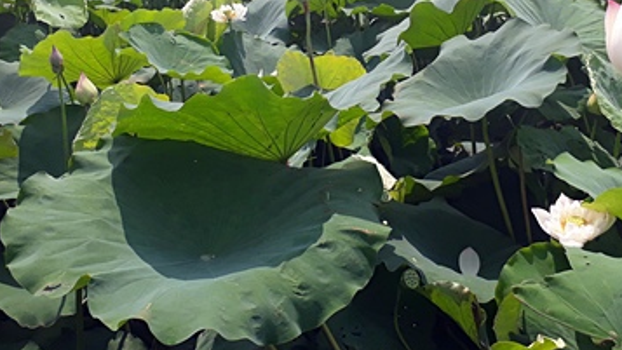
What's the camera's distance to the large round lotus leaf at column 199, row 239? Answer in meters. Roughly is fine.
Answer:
Approx. 1.37 m.
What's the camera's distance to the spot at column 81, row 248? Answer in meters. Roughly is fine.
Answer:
Approx. 1.27 m.
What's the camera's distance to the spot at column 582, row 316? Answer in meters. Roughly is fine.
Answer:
Approx. 1.12 m.
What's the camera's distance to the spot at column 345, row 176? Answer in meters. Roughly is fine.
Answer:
Approx. 1.36 m.
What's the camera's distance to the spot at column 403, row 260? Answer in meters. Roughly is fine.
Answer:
Approx. 1.30 m.
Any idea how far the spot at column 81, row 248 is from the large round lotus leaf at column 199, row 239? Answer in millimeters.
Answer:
Approx. 169 mm.
